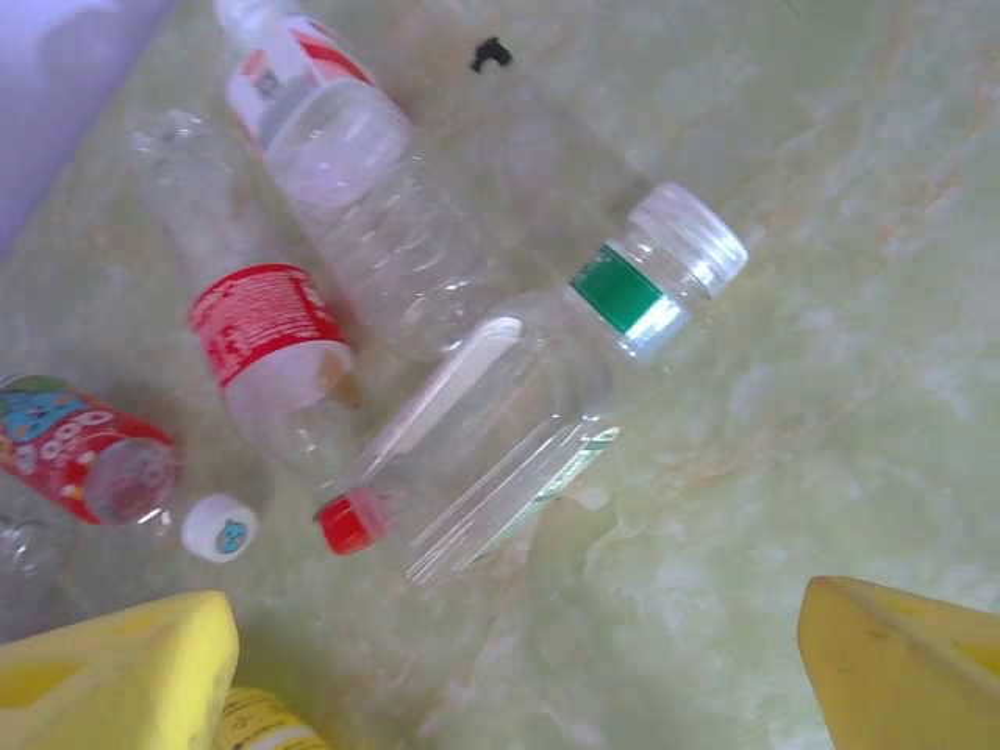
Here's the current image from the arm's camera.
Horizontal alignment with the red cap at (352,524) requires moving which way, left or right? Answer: Left
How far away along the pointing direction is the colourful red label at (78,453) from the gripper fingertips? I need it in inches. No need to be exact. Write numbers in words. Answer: Eight inches
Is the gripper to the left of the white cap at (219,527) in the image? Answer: No
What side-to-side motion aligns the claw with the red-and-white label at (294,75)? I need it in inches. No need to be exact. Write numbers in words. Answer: Four inches left
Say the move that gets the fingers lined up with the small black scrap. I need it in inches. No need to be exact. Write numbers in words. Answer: Zero inches left, then four inches up
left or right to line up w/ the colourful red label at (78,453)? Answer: Left
